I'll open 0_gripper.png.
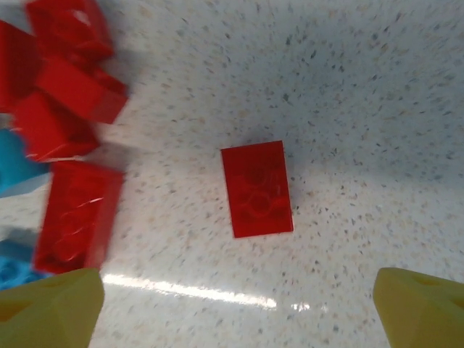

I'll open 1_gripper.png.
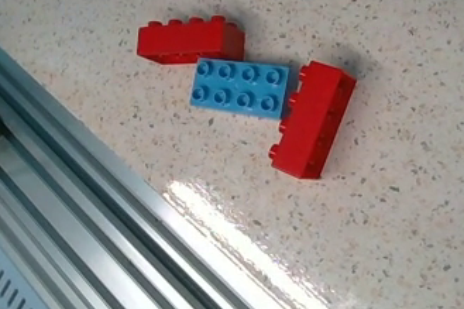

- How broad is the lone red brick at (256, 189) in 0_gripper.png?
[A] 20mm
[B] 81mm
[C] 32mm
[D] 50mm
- [C]
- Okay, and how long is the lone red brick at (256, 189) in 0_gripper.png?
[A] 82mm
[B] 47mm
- [B]
